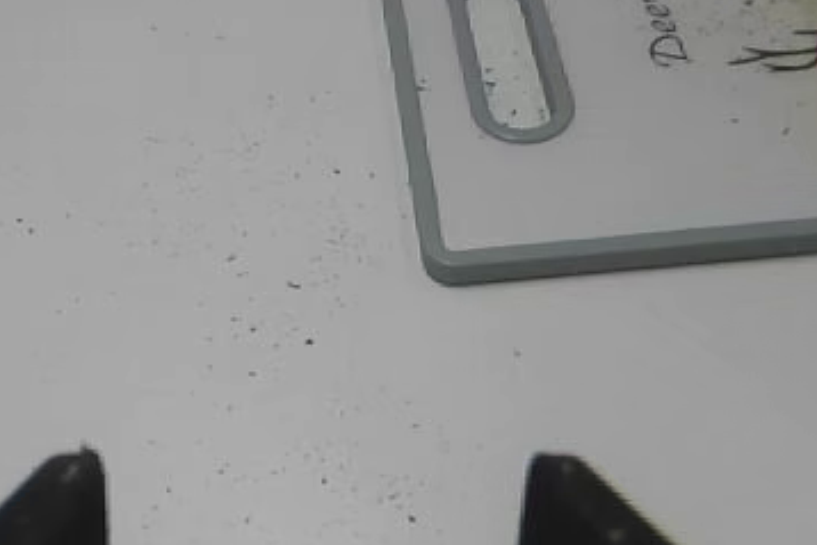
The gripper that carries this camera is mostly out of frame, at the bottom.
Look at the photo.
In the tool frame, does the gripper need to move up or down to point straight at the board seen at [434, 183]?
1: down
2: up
1
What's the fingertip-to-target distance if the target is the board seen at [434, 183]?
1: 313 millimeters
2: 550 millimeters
1
